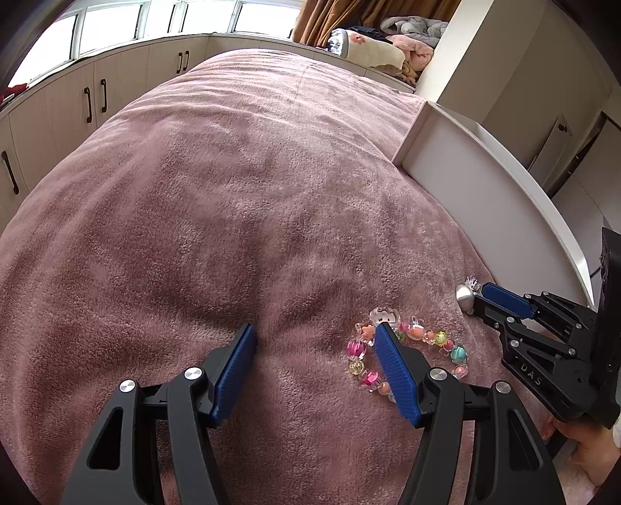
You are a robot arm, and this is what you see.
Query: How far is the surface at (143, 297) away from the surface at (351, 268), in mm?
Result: 120 millimetres.
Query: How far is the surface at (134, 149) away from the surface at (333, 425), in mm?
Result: 234 millimetres.
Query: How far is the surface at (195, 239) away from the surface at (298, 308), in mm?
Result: 68 millimetres.
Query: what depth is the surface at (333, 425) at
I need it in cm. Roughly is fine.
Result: 9 centimetres.
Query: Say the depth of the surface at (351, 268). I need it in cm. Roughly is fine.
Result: 15 centimetres.
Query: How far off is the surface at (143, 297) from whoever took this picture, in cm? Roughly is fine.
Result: 10 centimetres.
